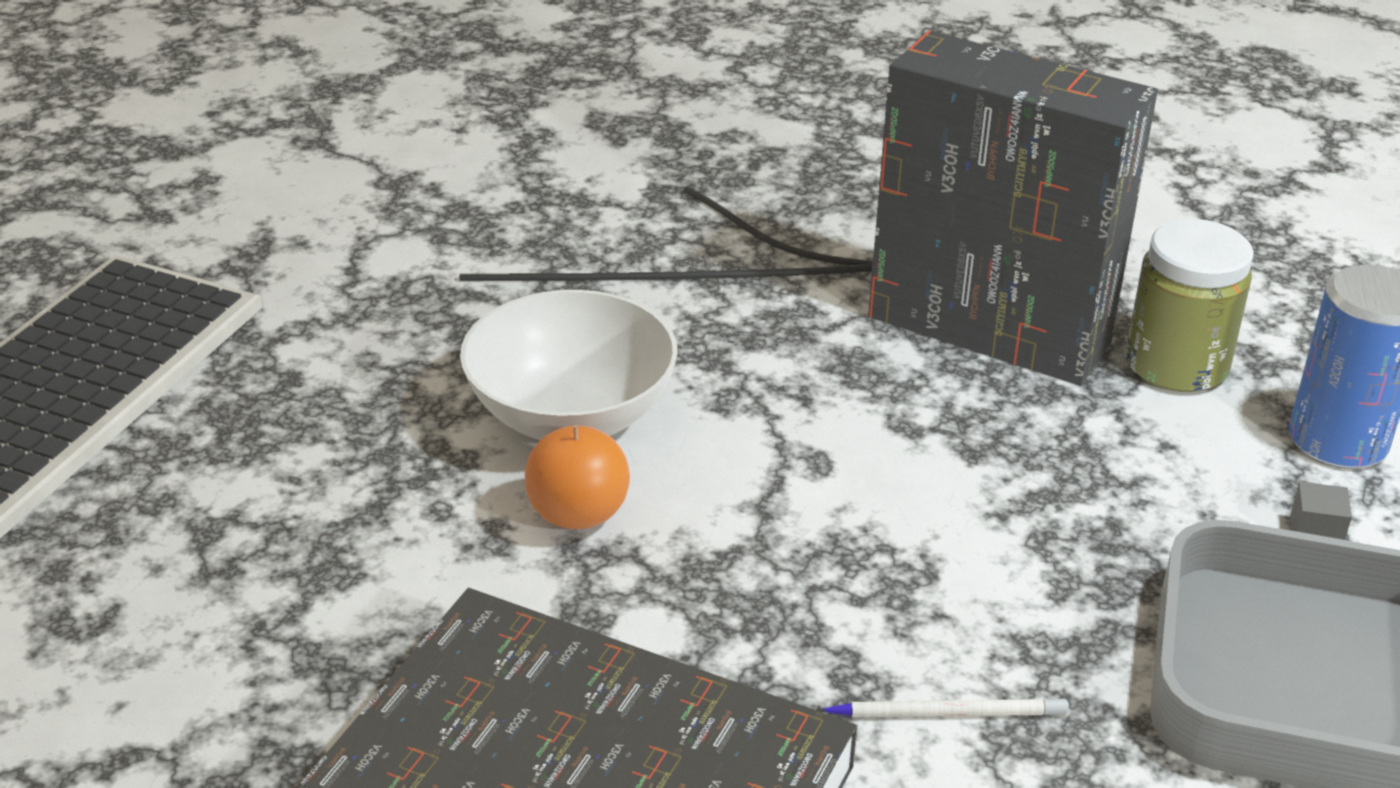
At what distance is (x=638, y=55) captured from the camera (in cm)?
166.5

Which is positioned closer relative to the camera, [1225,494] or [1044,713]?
[1044,713]

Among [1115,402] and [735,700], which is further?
[1115,402]

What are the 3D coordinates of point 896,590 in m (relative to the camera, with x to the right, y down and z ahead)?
(0.119, 0.119, 1.096)

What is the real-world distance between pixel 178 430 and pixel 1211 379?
70.2cm

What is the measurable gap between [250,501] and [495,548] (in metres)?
0.165

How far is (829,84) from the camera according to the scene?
5.330ft

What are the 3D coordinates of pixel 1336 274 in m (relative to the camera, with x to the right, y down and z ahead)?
(0.407, -0.076, 1.161)

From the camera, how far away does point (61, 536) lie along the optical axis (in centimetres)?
112.5

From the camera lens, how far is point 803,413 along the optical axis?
48.66 inches

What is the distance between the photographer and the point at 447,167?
149.6 centimetres

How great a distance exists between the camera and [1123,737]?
100.4 centimetres

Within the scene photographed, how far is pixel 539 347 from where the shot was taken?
125.9 centimetres

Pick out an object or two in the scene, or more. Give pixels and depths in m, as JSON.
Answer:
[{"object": "box", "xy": [1007, 202], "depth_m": 1.217}, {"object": "book", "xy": [573, 716], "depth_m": 0.965}]

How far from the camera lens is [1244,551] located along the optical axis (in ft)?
3.604

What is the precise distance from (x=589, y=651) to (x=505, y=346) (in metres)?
0.307

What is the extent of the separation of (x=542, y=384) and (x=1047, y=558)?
0.364 meters
